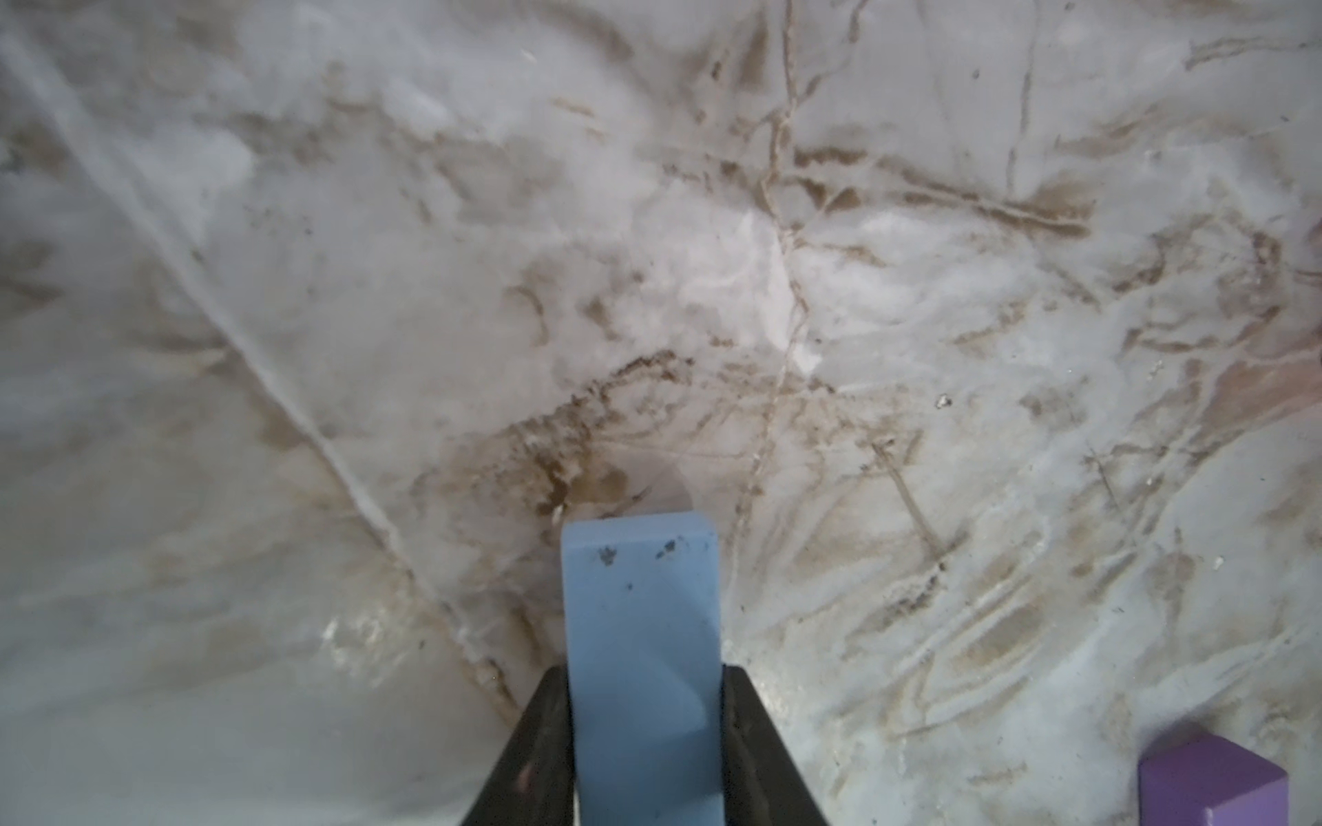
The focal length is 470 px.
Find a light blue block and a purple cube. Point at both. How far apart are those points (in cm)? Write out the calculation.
Light blue block: at (640, 566), depth: about 8.5 cm
Purple cube: at (1205, 784), depth: about 12.5 cm
Offset across the image: about 16.5 cm
Depth offset = 12.5 - 8.5 = 4.0 cm
Total distance = sqrt(offset across the image^2 + depth offset^2) = sqrt(16.5^2 + 4.0^2) = 17.0 cm
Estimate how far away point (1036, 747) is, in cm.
12.6
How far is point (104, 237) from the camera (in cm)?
7.8
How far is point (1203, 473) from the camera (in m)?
0.128
